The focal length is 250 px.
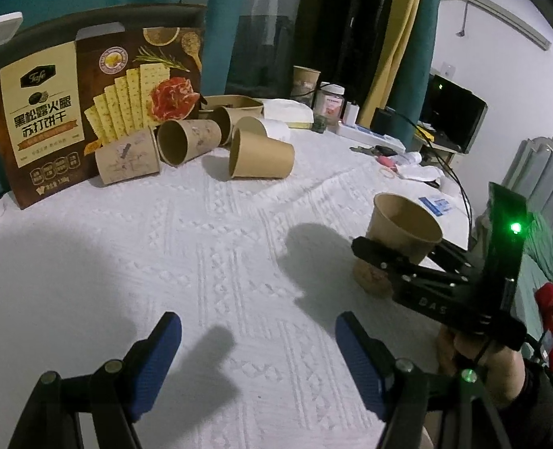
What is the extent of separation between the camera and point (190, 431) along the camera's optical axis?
110 millimetres

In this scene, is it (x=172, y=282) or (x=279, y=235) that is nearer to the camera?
(x=172, y=282)

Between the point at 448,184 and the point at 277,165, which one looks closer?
the point at 277,165

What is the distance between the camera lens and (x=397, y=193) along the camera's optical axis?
1.351 ft

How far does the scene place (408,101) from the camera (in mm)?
883

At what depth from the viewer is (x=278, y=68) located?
1.107m

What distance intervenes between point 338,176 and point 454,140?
161.2 cm

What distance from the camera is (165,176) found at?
1.042 ft

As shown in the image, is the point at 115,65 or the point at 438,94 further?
the point at 438,94

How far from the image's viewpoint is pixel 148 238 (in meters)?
0.229

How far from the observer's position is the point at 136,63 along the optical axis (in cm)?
24.5

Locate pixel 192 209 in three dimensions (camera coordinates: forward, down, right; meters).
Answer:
(0.275, -0.019, -0.097)

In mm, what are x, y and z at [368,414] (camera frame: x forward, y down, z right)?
(138, 141, 75)

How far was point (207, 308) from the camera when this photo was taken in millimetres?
186

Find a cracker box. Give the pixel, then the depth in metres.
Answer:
(95, 112), 0.244 metres

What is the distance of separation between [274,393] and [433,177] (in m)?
0.562

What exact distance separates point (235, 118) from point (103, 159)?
0.215 meters

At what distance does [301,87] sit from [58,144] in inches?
22.38
